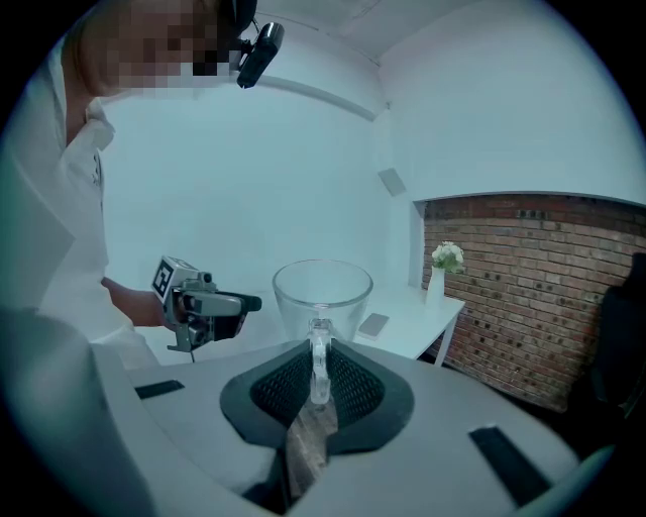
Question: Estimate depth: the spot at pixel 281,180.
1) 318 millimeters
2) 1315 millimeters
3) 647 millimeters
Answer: 3

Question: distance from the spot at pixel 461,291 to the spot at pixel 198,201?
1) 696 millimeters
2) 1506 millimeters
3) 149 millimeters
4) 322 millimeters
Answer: 2

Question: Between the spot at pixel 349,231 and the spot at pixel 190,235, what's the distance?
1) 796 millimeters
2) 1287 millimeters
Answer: 1

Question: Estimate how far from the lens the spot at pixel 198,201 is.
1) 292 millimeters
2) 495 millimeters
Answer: 2

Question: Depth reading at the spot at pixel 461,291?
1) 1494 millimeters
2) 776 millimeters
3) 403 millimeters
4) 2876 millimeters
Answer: 2

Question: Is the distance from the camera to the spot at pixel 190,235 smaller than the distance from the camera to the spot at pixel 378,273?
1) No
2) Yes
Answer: 2

